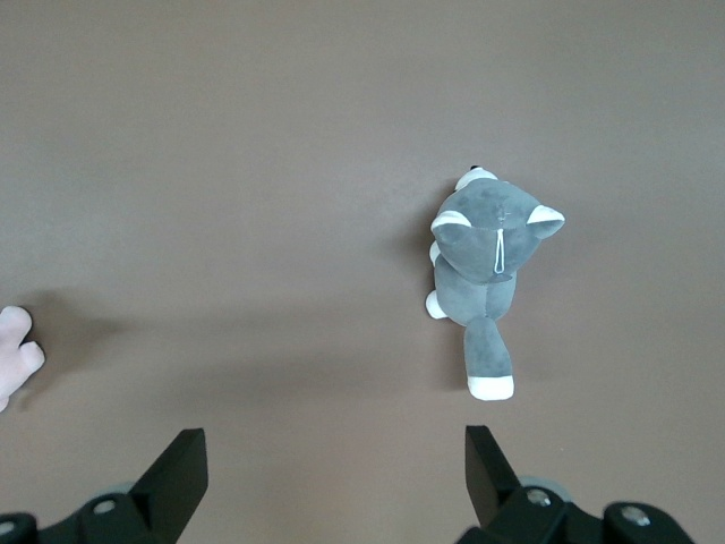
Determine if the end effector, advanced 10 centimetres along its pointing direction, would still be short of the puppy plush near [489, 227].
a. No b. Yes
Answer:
b.
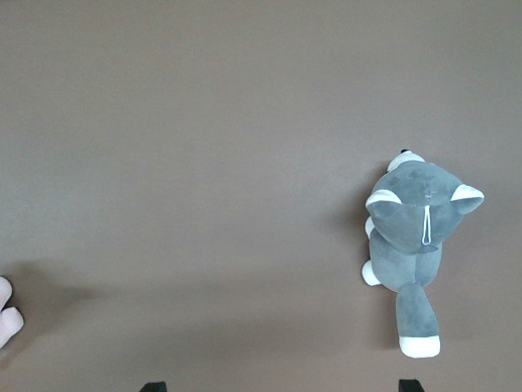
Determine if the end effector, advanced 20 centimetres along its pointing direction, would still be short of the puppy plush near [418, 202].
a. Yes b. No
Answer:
a.
